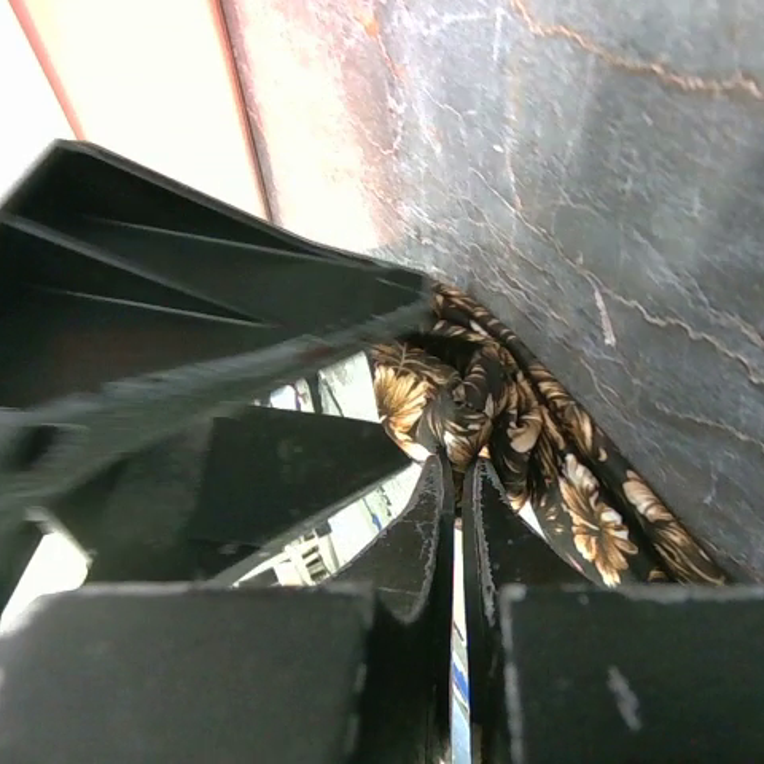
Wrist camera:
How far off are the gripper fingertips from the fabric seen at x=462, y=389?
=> around 0.8 in
